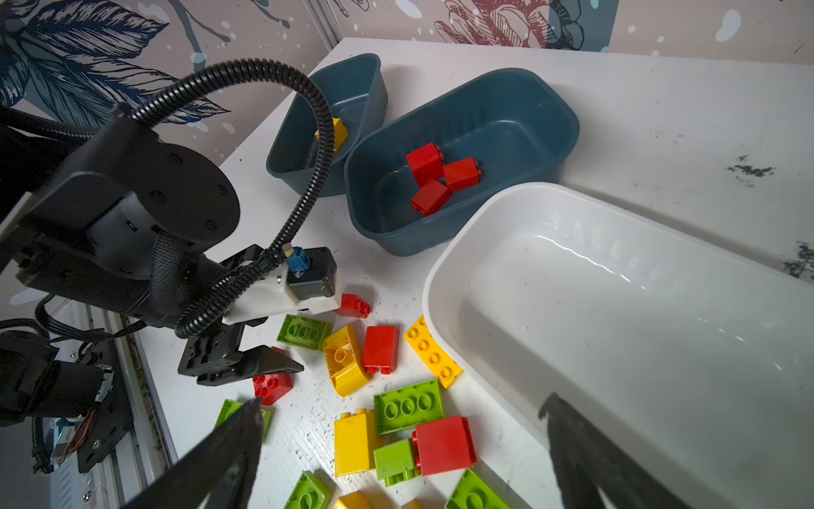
Judging by the image, how wide do you think the red plastic brick near (442,439) is? In centimeters, please. 4.2
How wide must the gripper open to fit around the yellow curved plastic brick near (340,347)? In centimeters, please. 3.8
Determine whether the red plastic brick near (442,439) or the yellow lego near (445,368) is closer to the camera. red plastic brick
